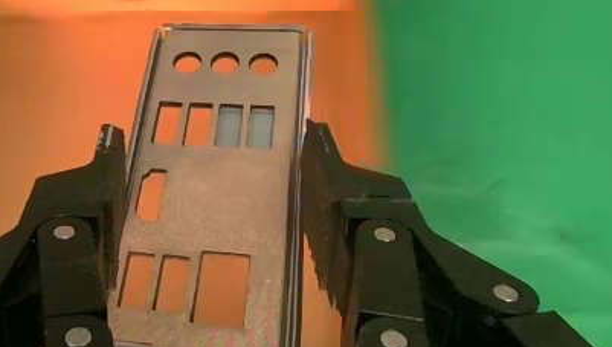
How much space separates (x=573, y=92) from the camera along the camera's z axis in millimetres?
322

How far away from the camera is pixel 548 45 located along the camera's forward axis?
33.1 centimetres

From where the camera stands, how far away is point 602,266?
293mm

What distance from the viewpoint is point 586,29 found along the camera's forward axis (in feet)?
1.098
